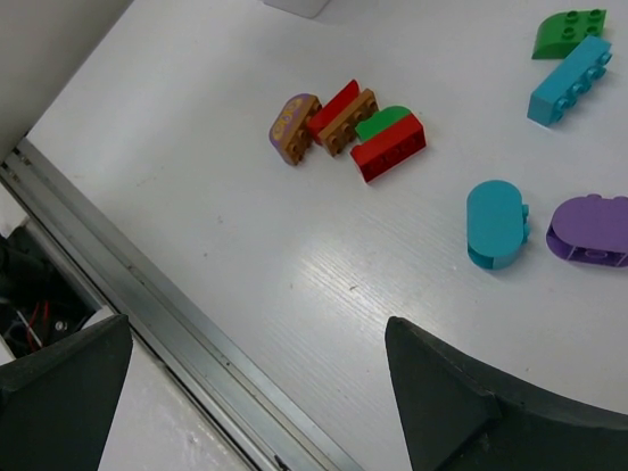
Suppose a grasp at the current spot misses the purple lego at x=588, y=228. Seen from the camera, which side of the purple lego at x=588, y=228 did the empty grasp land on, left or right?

left

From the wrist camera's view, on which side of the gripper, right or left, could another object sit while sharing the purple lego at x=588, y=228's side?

right

